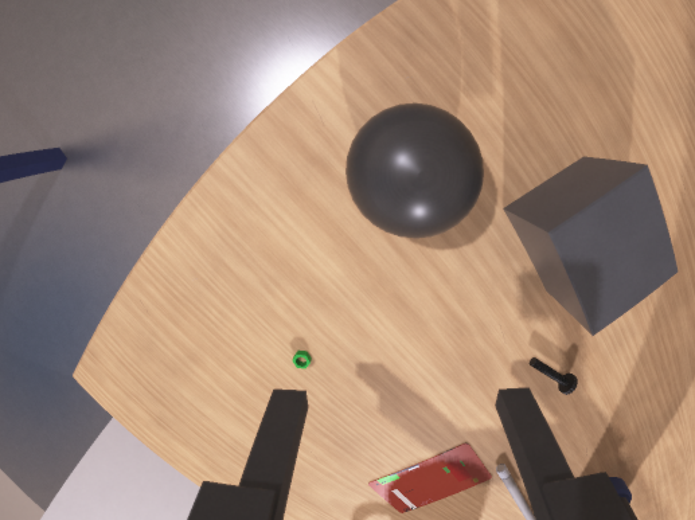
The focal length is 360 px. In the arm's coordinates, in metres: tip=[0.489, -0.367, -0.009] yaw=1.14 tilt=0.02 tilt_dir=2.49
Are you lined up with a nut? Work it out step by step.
Nut: pixel (301, 363)
Where the gripper would land: (396, 325)
Gap right in the picture ≈ -0.055 m
Gap up in the picture ≈ -0.025 m
Picture right, in the arm's axes = (cos(yaw), sin(yaw)) = (cos(1.14), sin(1.14)) = (0.418, 0.909)
Picture up, in the arm's axes = (-sin(yaw), cos(yaw)) = (-0.909, 0.418)
Move = gap right × picture right + gap up × picture up = -0.055 × (0.418, 0.909) + (-0.025) × (-0.909, 0.418) = (0.000, -0.060) m
Goal = tip + move = (0.489, -0.367) + (0.000, -0.060) = (0.489, -0.427) m
Distance to move = √(0.000² + (-0.060)²) = 0.060 m
Lined up (within 0.02 m)? 0.060 ≥ 0.02, so no
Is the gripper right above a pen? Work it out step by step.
Pen: pixel (515, 493)
Where the gripper would land: (396, 325)
Gap right in the picture ≈ 0.104 m
Gap up in the picture ≈ -0.158 m
Picture right, in the arm's axes = (cos(yaw), sin(yaw)) = (cos(1.14), sin(1.14)) = (0.418, 0.909)
Picture up, in the arm's axes = (-sin(yaw), cos(yaw)) = (-0.909, 0.418)
Move = gap right × picture right + gap up × picture up = 0.104 × (0.418, 0.909) + (-0.158) × (-0.909, 0.418) = (0.187, 0.028) m
Goal = tip + move = (0.489, -0.367) + (0.187, 0.028) = (0.676, -0.339) m
Distance to move = √(0.187² + 0.028²) = 0.189 m
Lined up (within 0.02 m)? 0.189 ≥ 0.02, so no
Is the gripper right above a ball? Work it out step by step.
Ball: pixel (414, 171)
Where the gripper would land: (396, 325)
Gap right in the picture ≈ 0.002 m
Gap up in the picture ≈ 0.087 m
Picture right, in the arm's axes = (cos(yaw), sin(yaw)) = (cos(1.14), sin(1.14)) = (0.418, 0.909)
Picture up, in the arm's axes = (-sin(yaw), cos(yaw)) = (-0.909, 0.418)
Move = gap right × picture right + gap up × picture up = 0.002 × (0.418, 0.909) + 0.087 × (-0.909, 0.418) = (-0.078, 0.038) m
Goal = tip + move = (0.489, -0.367) + (-0.078, 0.038) = (0.411, -0.329) m
Distance to move = √((-0.078)² + 0.038²) = 0.087 m
Lined up (within 0.02 m)? 0.087 ≥ 0.02, so no
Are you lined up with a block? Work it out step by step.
Block: pixel (596, 238)
Where the gripper would land: (396, 325)
Gap right in the picture ≈ 0.076 m
Gap up in the picture ≈ 0.067 m
Picture right, in the arm's axes = (cos(yaw), sin(yaw)) = (cos(1.14), sin(1.14)) = (0.418, 0.909)
Picture up, in the arm's axes = (-sin(yaw), cos(yaw)) = (-0.909, 0.418)
Move = gap right × picture right + gap up × picture up = 0.076 × (0.418, 0.909) + 0.067 × (-0.909, 0.418) = (-0.029, 0.097) m
Goal = tip + move = (0.489, -0.367) + (-0.029, 0.097) = (0.460, -0.270) m
Distance to move = √((-0.029)² + 0.097²) = 0.101 m
Lined up (within 0.02 m)? 0.101 ≥ 0.02, so no
